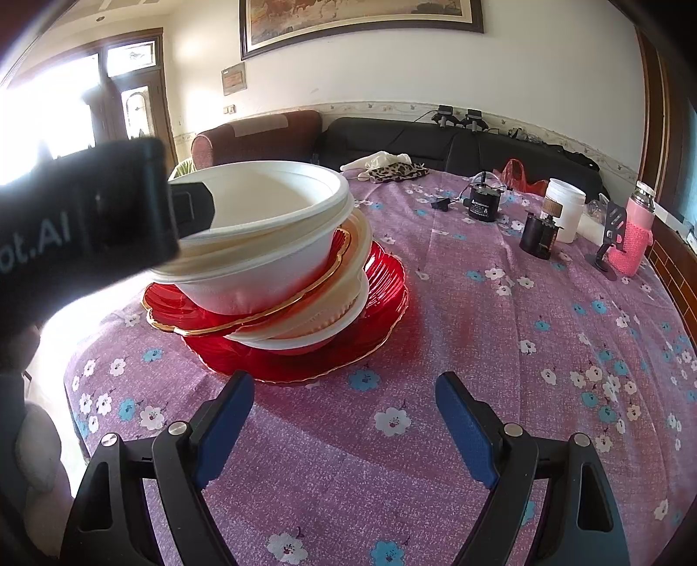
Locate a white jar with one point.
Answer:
(564, 209)

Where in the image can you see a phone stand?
[610,244]

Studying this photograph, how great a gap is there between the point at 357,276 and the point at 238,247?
79 millimetres

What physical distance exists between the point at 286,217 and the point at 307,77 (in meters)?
2.14

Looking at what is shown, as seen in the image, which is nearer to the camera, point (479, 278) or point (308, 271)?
point (308, 271)

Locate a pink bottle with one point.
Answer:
(636, 235)

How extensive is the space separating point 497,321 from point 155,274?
288 mm

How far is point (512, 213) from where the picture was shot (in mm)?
452

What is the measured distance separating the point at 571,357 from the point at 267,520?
0.30 m

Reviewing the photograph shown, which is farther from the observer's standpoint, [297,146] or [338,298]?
[297,146]

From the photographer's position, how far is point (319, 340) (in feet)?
0.57

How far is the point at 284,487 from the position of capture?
13.9 centimetres

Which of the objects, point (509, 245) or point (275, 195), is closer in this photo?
point (275, 195)

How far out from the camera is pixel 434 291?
0.927 ft

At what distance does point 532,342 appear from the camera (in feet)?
0.72

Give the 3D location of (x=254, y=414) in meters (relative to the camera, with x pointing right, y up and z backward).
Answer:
(-0.066, -0.083, -0.177)

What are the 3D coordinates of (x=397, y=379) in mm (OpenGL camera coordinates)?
(43, -62, -202)

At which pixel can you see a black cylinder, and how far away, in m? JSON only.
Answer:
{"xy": [538, 237], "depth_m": 0.314}

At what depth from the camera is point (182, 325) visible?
13.3 cm

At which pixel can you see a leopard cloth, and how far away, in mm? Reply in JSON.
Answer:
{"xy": [397, 172], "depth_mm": 589}

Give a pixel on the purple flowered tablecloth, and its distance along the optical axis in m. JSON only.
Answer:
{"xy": [501, 348], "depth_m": 0.216}

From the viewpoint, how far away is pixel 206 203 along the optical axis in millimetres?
84

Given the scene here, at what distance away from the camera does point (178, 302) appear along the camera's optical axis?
0.16 metres
